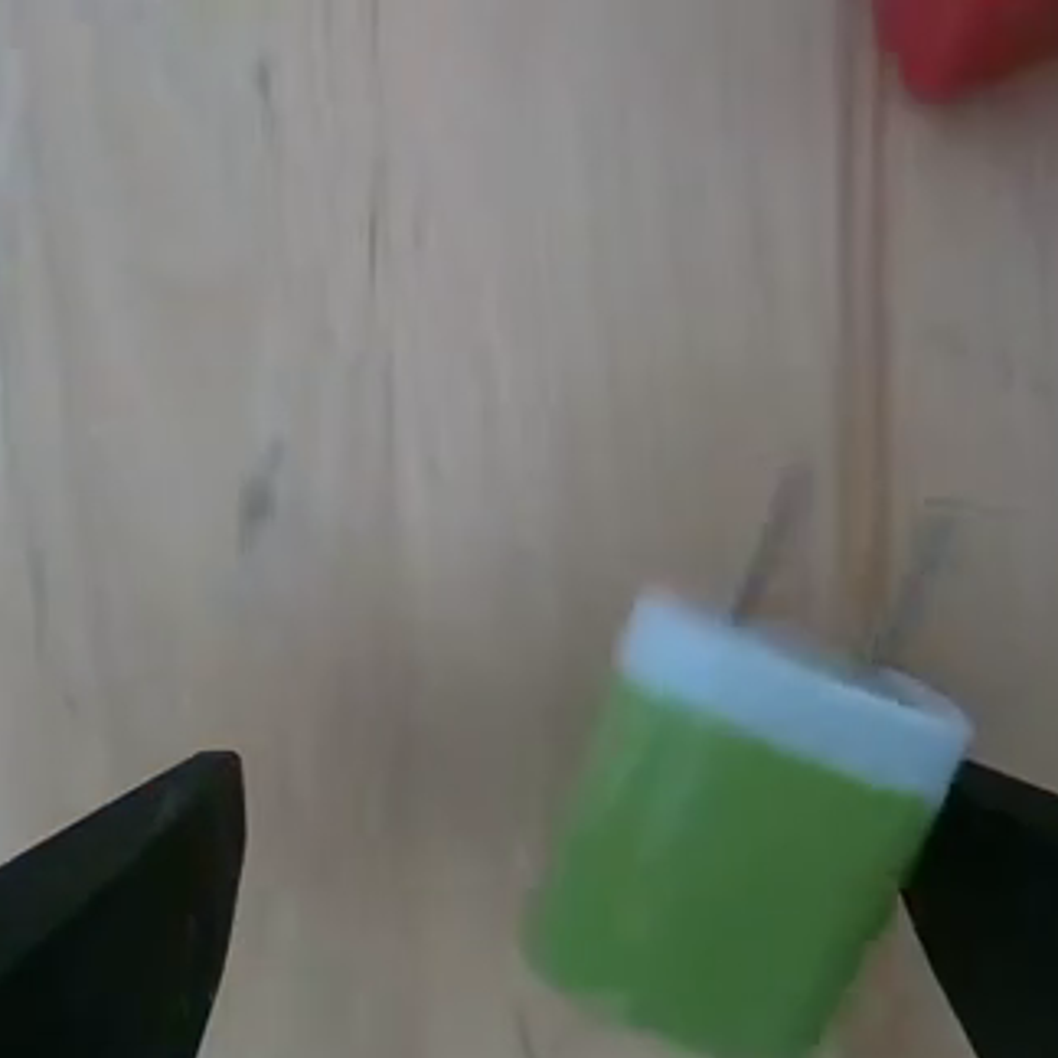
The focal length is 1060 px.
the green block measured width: 28 mm
